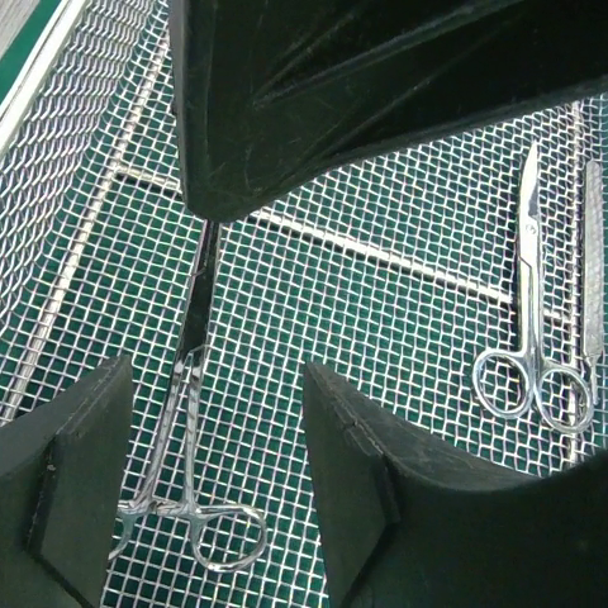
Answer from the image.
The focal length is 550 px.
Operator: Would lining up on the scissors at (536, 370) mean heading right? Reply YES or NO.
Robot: YES
